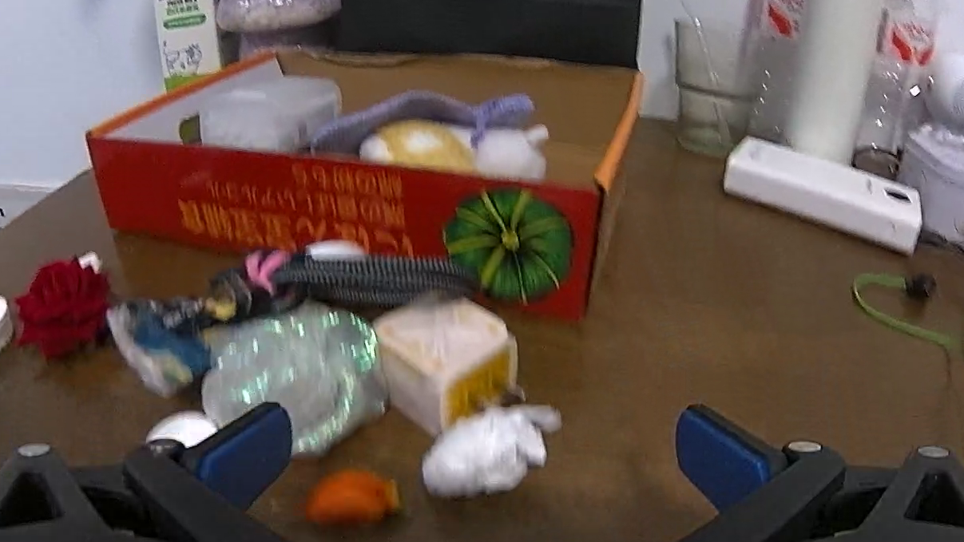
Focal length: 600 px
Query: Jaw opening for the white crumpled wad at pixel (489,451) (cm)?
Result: About 2.9 cm.
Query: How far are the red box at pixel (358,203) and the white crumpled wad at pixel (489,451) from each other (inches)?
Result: Roughly 5.6 in in a straight line.
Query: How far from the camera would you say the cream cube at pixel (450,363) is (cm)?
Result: The cream cube at pixel (450,363) sits about 20.5 cm away.
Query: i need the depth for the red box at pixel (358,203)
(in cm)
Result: I'd estimate 27.4 cm.
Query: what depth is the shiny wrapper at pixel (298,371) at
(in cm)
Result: Close to 18.8 cm.
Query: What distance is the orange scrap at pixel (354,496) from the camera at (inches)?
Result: 6.9 in from the camera.
